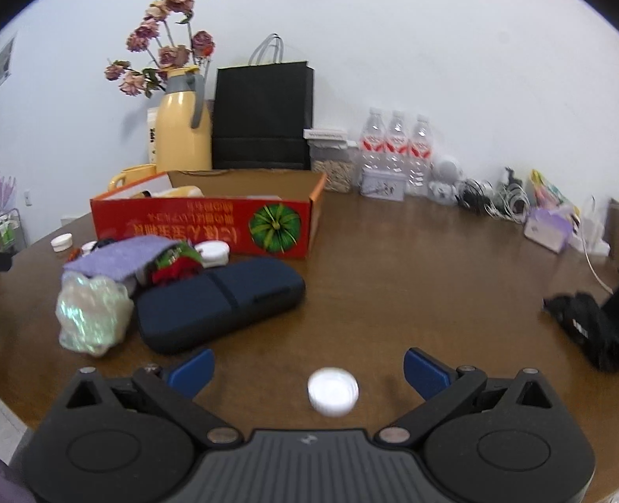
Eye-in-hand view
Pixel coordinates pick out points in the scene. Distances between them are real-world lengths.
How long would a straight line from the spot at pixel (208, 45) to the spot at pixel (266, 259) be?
Approximately 60.4 cm.
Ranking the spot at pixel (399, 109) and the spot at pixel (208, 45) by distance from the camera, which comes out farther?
The spot at pixel (399, 109).
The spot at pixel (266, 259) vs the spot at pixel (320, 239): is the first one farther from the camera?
Nope.
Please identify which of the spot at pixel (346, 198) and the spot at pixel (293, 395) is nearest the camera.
The spot at pixel (293, 395).
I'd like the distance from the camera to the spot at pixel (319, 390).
Approximately 15.5 cm.
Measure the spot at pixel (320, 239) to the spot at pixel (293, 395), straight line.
Approximately 25.4 cm.
